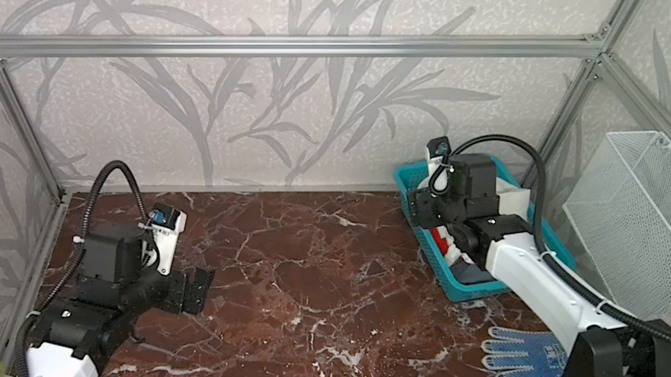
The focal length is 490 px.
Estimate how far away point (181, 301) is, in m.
0.679
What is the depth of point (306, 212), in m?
1.202
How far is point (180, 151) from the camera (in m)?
1.198
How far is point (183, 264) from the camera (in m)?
1.095
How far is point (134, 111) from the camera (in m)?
1.111
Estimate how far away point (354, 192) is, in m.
1.245
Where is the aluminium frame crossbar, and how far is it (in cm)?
(543, 47), 97.0 cm
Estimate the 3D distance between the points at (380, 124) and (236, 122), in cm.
33.3
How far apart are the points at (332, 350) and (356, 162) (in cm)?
49.6
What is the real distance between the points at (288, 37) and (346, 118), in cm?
24.6
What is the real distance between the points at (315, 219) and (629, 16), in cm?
72.0
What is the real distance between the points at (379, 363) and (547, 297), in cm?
44.4
